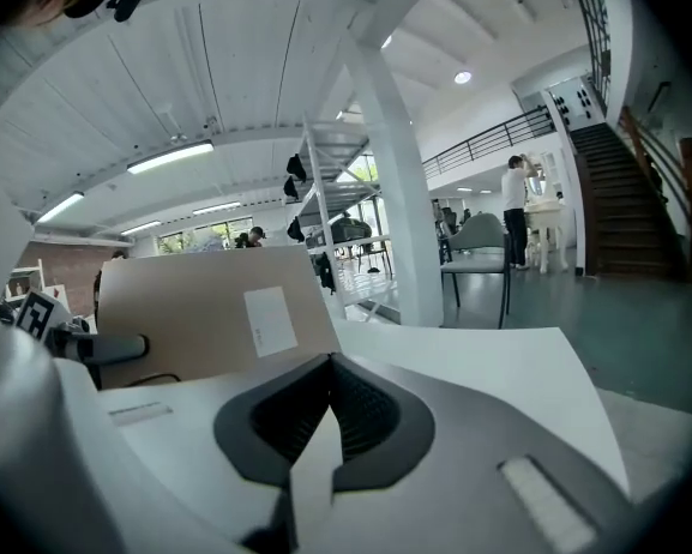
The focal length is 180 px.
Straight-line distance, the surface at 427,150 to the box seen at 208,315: 855 cm.
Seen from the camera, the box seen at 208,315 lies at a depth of 20 cm.
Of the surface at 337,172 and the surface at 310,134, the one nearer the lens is the surface at 310,134.
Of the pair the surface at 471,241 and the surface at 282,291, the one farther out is the surface at 471,241.
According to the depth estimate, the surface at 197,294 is 20 cm from the camera.
